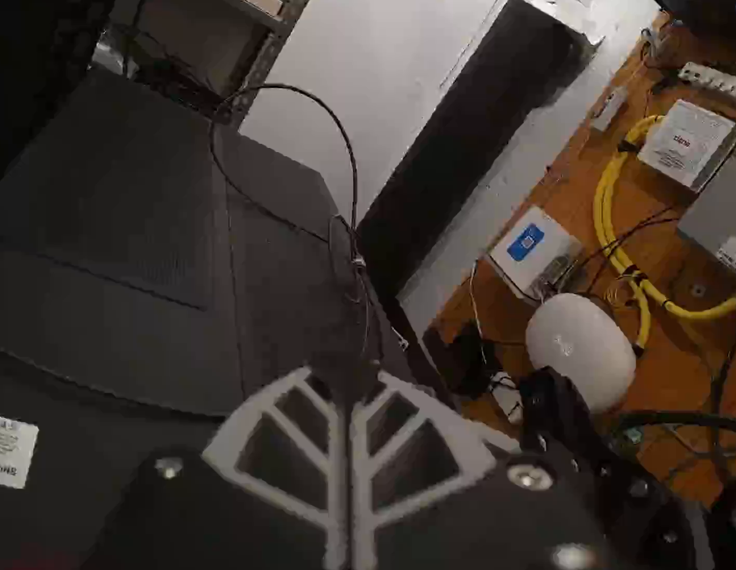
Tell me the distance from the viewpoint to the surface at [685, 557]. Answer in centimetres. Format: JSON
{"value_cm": 14.1}

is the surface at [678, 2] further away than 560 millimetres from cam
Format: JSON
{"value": true}

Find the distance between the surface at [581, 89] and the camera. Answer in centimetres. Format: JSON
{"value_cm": 151.8}

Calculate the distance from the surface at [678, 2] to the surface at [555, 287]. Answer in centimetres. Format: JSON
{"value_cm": 75.9}

